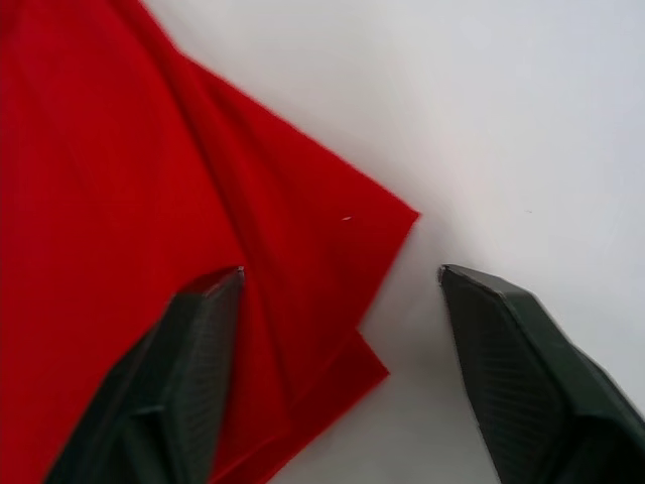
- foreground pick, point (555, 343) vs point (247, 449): point (555, 343)
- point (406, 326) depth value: 9.6 centimetres
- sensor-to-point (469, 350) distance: 8.3 centimetres
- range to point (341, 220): 10.2 centimetres
